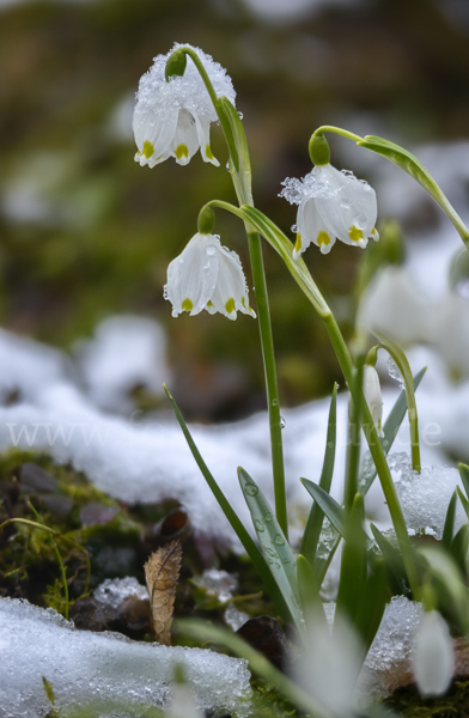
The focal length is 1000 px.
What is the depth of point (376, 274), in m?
0.177
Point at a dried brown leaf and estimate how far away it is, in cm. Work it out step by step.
Location: (163, 588)
Edges: (160, 643), (166, 543)
Size in the image = √((166 − 160)² + (643 − 543)²) = 100 px
Real size ≈ 2.3 cm
Distance = focal length × real size / size in the image = 1000 × 2.3 / 100 = 23.0 cm
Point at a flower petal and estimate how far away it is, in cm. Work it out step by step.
Location: (433, 656)
Edges: (433, 610), (433, 694)
Size in the image = 694 − 610 = 84 px
Real size ≈ 1.4 cm
Distance = focal length × real size / size in the image = 1000 × 1.4 / 84 = 16.7 cm
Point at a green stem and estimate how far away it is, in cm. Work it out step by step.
Location: (259, 278)
Edges: (190, 48), (287, 536)
Size in the image = √((287 − 190)² + (536 − 48)²) = 498 px
Real size ≈ 11.1 cm
Distance = focal length × real size / size in the image = 1000 × 11.1 / 498 = 22.3 cm
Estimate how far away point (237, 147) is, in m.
0.221
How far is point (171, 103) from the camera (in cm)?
21.4
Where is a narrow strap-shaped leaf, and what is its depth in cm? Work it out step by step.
Location: (231, 515)
Edges: (164, 385), (284, 613)
Size in the image = √((284 − 164)² + (613 − 385)²) = 258 px
Real size ≈ 5.8 cm
Distance = focal length × real size / size in the image = 1000 × 5.8 / 258 = 22.5 cm
